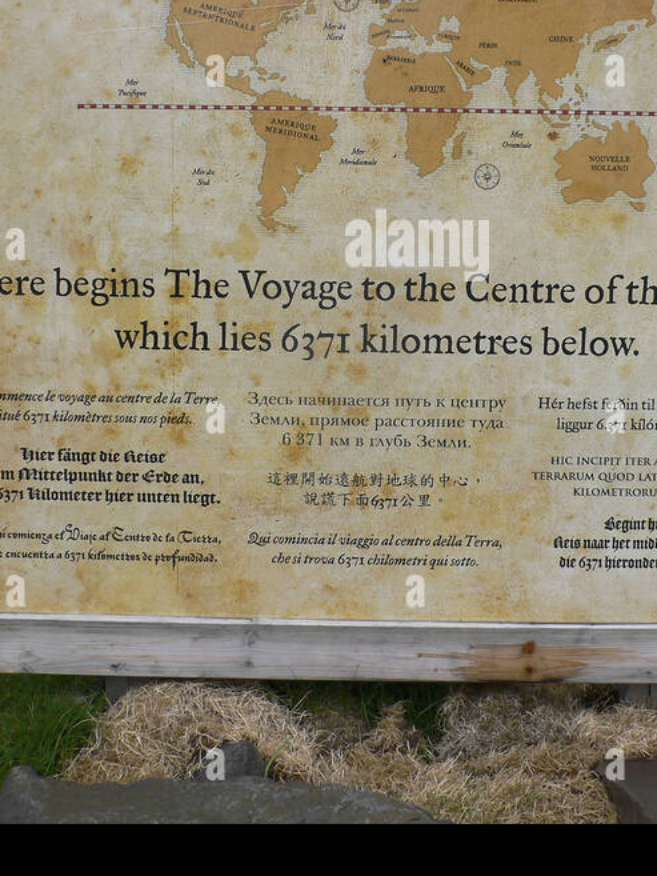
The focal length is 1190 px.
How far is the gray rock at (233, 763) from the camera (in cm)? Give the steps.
Edges: (189, 777), (267, 772)
Real size ≈ 19.8 cm
Apparent size = √((267 - 189)² + (777 - 772)²) = 78 px
Depth = focal length × real size / apparent size = 1190 × 19.8 / 78 = 302.1 cm
